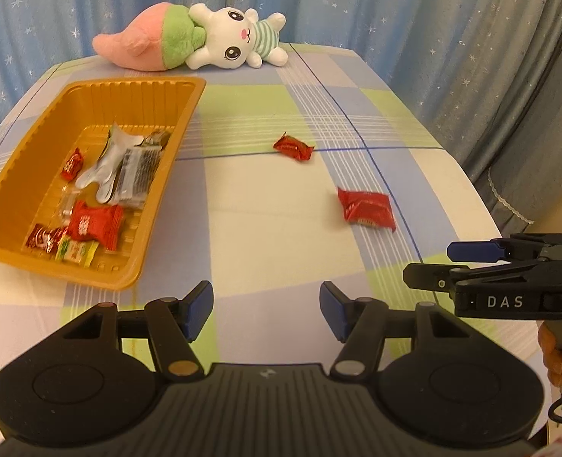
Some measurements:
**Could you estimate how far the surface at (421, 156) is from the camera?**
0.386 m

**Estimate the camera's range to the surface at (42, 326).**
0.181 m

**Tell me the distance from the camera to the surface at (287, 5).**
0.566 m

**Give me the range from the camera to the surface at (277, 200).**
0.301 m

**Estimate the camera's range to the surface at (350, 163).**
0.351 m

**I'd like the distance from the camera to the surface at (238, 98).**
0.401 m

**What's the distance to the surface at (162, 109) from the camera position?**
0.319 m

